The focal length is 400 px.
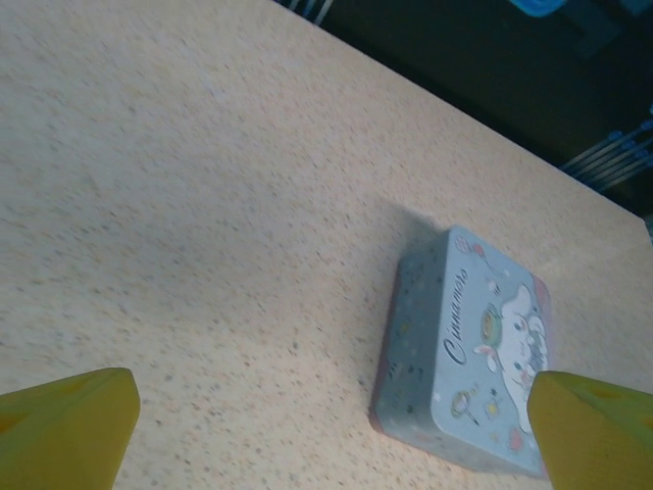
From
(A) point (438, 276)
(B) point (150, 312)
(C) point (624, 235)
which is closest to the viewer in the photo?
(B) point (150, 312)

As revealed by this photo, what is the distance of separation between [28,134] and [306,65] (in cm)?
29.4

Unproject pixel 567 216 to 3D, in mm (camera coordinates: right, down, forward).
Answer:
(384, -44, 627)

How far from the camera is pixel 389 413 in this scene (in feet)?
0.969

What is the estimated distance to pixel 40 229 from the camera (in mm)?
257

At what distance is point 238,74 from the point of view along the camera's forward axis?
402mm

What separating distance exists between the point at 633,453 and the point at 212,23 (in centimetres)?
47.1

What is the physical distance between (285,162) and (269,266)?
0.368 feet

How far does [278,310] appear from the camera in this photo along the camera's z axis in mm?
316

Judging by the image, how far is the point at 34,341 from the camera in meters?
0.232

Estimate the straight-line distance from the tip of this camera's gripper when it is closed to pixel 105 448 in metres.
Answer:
0.049

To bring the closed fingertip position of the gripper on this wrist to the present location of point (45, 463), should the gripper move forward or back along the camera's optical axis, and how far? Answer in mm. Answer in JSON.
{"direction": "back", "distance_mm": 28}

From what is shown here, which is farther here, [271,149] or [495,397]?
[271,149]

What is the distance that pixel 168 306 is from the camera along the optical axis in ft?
0.908

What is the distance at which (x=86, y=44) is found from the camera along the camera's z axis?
0.330 meters

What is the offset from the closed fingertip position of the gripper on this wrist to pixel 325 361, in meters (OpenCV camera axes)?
(-0.002, 0.060, 0.225)

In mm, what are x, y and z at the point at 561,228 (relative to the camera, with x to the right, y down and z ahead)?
(359, -25, 602)

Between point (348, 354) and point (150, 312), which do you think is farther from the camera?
point (348, 354)

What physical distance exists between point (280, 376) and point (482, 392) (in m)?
0.147

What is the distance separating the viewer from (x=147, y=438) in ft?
0.784

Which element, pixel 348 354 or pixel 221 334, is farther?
pixel 348 354

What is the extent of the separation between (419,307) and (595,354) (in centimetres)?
33.8

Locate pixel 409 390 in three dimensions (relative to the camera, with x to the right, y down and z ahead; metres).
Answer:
(0.060, 0.106, 0.286)

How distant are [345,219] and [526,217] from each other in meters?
0.319

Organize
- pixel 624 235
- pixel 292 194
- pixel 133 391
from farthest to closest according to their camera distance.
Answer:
1. pixel 624 235
2. pixel 292 194
3. pixel 133 391

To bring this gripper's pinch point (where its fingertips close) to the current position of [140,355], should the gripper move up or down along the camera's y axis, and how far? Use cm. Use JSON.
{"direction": "down", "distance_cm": 3.8}

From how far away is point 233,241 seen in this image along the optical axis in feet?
1.056
